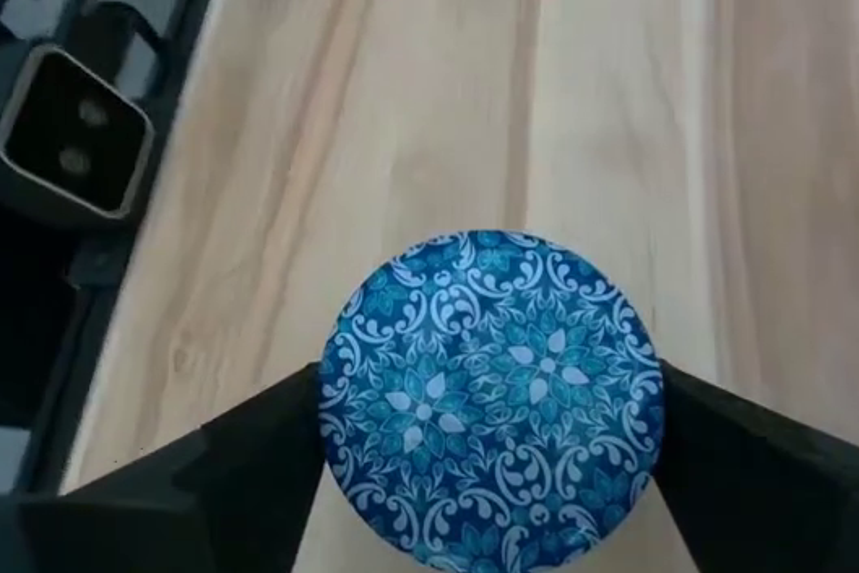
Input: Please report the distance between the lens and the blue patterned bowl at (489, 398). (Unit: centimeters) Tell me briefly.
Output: The camera is 9.2 centimeters from the blue patterned bowl at (489, 398).
